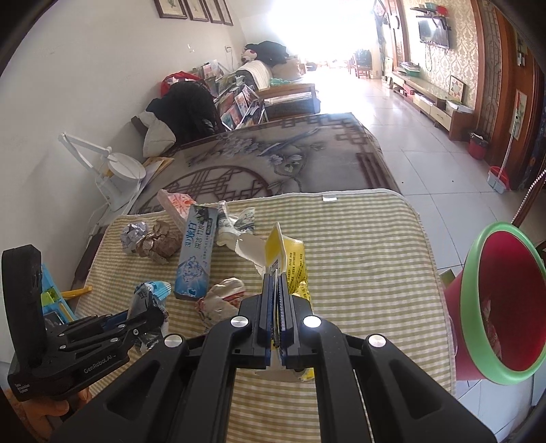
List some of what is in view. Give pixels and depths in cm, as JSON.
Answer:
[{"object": "wrapper", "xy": [150, 293], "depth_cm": 16.2}, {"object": "white desk lamp", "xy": [116, 170], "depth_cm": 50.7}, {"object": "pinkish crumpled wad", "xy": [221, 300], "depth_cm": 22.8}, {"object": "yellow carton", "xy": [293, 259], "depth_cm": 14.8}]

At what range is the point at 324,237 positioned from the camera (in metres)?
0.313

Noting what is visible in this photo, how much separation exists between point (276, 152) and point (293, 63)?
3.061 metres

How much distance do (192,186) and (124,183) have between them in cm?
29.7

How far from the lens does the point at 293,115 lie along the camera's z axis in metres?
1.792

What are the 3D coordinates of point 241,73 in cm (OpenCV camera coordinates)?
(-29.6, -145.8, 154.2)

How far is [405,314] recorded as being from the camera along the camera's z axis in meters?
0.209

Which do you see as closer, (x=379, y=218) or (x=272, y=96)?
(x=379, y=218)

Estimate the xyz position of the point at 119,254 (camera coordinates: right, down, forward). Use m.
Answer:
(-0.386, 0.061, 0.421)

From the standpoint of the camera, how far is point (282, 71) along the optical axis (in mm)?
2448

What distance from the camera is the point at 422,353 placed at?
0.557 ft

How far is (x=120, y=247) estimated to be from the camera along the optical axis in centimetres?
43.5

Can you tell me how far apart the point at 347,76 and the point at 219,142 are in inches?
185.28

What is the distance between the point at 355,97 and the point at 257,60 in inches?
62.14

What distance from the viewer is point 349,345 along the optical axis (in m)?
0.073

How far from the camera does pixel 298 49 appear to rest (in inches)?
98.61

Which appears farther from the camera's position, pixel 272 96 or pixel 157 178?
pixel 272 96

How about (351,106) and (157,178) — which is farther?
(351,106)
